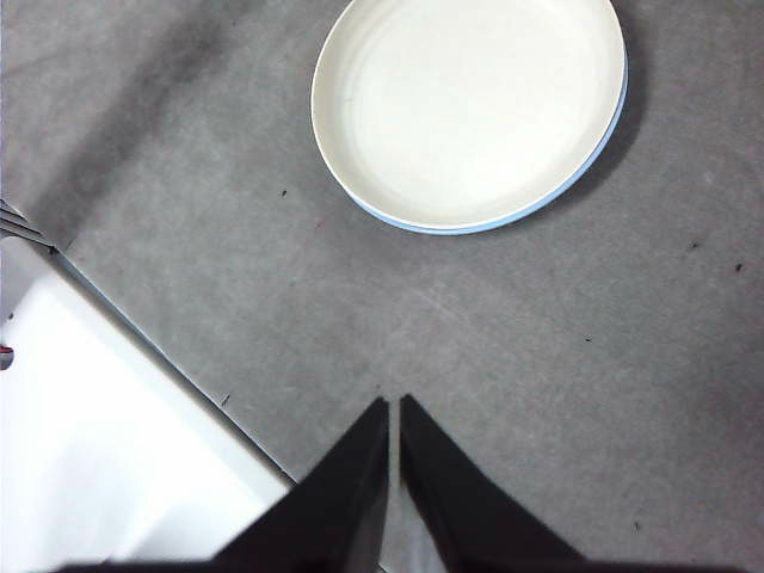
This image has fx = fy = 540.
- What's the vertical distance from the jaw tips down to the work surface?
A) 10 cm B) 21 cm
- B) 21 cm
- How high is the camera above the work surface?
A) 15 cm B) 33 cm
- B) 33 cm
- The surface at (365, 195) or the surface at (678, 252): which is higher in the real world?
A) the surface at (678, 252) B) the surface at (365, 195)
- B) the surface at (365, 195)
